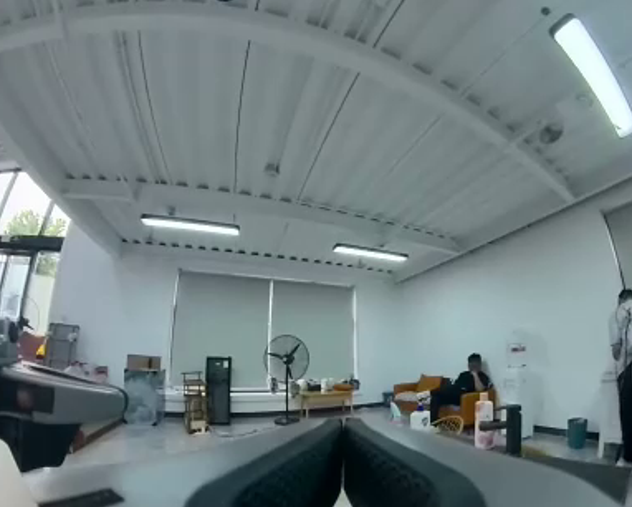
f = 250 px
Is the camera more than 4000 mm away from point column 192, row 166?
no

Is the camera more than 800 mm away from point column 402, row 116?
yes

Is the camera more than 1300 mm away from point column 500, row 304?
yes

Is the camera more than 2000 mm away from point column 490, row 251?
yes

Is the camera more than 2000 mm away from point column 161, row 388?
yes

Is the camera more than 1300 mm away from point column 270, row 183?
yes

